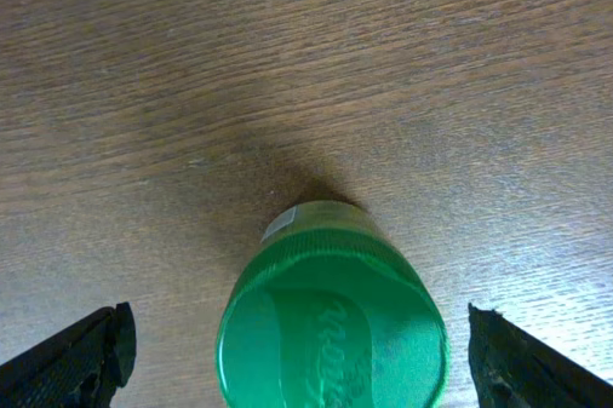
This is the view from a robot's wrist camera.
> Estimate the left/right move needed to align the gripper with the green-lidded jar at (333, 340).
Right by 1.2 centimeters
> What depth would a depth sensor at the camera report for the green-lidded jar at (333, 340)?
10.5 centimeters
